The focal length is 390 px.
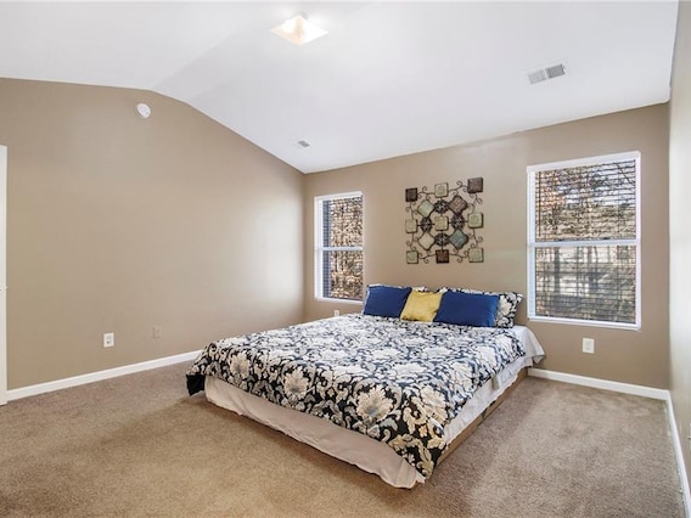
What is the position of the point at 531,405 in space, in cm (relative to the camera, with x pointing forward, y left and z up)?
(306, -143, -114)

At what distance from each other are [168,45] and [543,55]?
277 centimetres

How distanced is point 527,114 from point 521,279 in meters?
1.53

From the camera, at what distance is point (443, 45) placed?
9.19 feet

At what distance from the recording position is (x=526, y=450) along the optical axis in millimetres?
2364

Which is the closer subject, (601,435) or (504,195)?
(601,435)

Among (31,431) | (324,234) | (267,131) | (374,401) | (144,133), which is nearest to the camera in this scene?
(374,401)

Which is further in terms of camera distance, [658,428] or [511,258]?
[511,258]

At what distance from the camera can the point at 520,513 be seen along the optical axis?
1.79 metres

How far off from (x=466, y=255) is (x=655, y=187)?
1633mm

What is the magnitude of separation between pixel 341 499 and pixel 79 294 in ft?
9.64

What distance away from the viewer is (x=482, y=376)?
2545 millimetres

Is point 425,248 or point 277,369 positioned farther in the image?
point 425,248

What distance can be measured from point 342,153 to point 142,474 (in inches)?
153

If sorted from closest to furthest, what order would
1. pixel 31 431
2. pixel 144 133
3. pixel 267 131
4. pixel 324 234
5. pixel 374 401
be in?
1. pixel 374 401
2. pixel 31 431
3. pixel 144 133
4. pixel 267 131
5. pixel 324 234

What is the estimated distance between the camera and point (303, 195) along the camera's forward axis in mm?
5616

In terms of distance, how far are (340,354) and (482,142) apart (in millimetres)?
2751

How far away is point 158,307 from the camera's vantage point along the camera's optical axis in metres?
3.95

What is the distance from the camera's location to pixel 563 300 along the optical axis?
3.73 m

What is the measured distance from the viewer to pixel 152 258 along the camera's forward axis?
12.8ft

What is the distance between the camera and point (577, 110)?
11.2ft

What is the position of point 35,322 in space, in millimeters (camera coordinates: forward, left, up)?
(3134, 2596, -535)

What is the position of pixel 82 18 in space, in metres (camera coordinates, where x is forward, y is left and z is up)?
(2.44, 1.71, 1.56)
